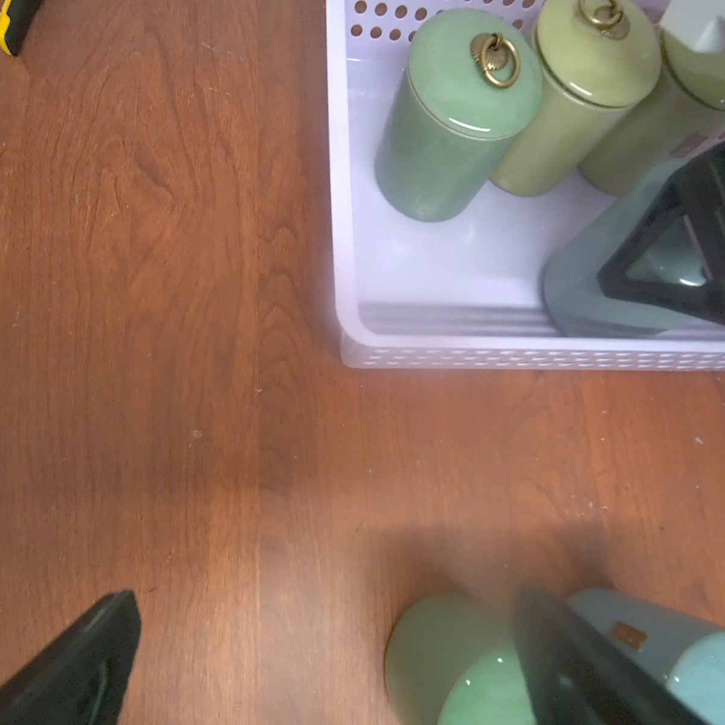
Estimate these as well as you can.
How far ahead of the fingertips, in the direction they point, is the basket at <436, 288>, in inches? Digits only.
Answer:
8.9
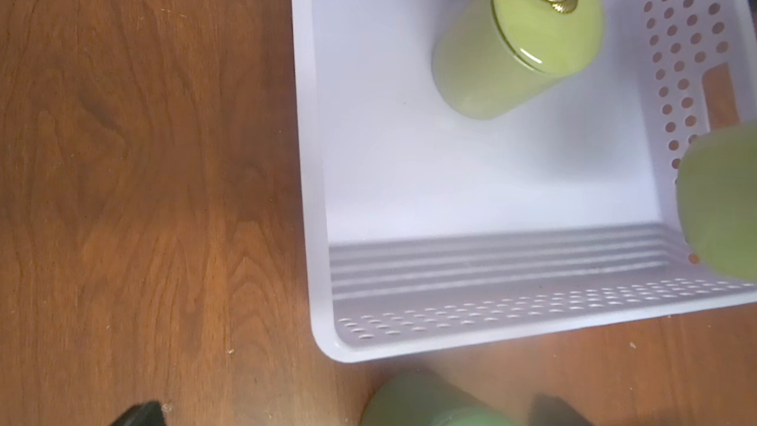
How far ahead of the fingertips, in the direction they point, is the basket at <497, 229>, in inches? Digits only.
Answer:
7.8
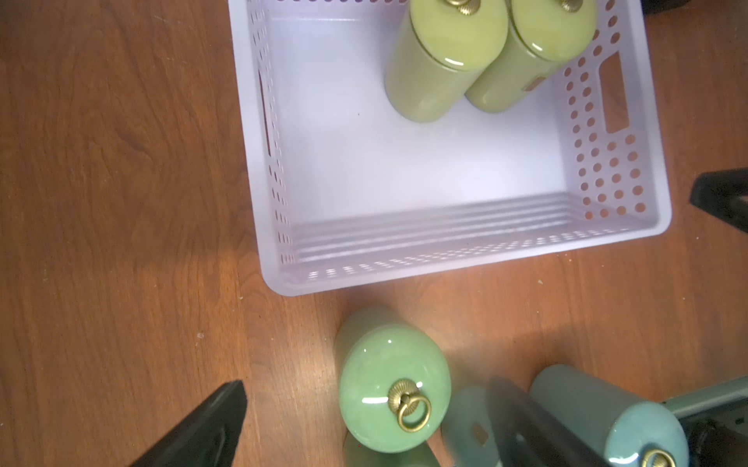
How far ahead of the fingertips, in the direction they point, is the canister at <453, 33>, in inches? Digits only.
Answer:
6.8
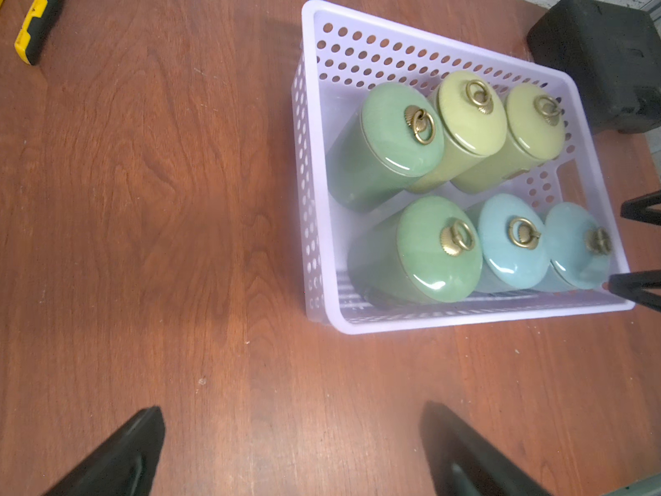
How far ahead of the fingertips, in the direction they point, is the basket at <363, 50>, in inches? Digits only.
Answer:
10.8
